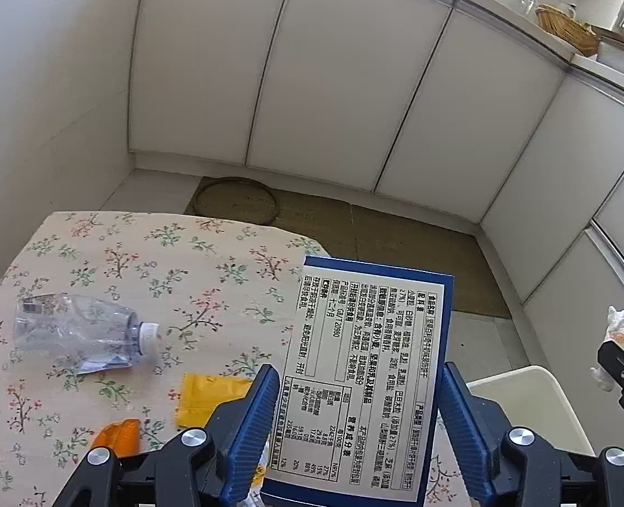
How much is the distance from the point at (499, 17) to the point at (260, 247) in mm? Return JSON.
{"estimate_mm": 858}

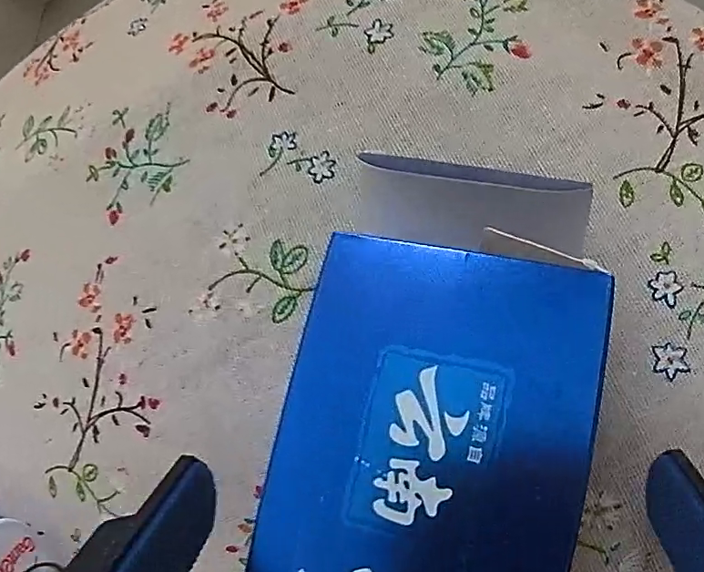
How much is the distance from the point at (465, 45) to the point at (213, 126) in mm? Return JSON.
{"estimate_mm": 83}

